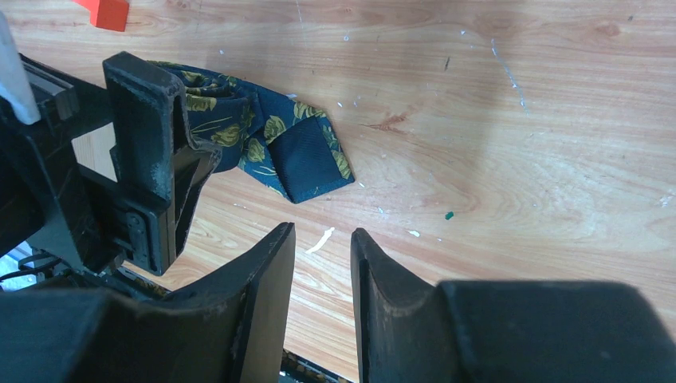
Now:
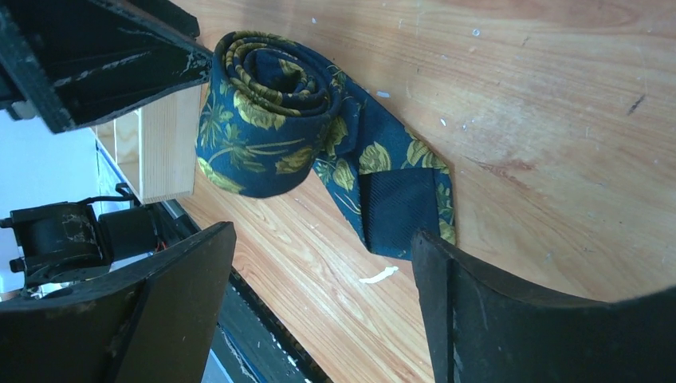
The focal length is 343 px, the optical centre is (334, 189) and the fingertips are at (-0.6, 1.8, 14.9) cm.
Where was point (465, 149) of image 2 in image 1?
[359, 119]
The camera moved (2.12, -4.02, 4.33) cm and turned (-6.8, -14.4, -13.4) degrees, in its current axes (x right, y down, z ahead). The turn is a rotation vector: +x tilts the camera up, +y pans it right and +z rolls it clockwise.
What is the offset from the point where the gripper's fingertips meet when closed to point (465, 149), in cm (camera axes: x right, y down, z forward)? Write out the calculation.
Match in image 1: (359, 119)
Lens distortion: small
With the camera's turn undone = (359, 119) rotated by (6.8, 14.4, 13.4) degrees = (473, 89)
Parallax in y = 89 − 149 = -60 px
Pixels from centre = 89 − 189 = -100 px
Depth = (focal length × move down − pixels from centre × move ahead) / parallax = (343 × (-4.02) − (-100) × 4.33) / (-60) = (-1378.86 − (-433)) / (-60) = -945.86 / (-60) = 15.8 cm
Right of the camera = (x − centre x) × depth / focal length = (465 − 334) × 15.8 / 343 = 6.0 cm
Down from the camera = (y − centre y) × depth / focal length = (149 − 189) × 15.8 / 343 = -1.8 cm
Offset = (right, down, depth) − fingertips = (6.0, -1.8, 15.8) − (-0.6, 1.8, 14.9) = (6.6, -3.6, 0.9) cm
Between the fingers? no
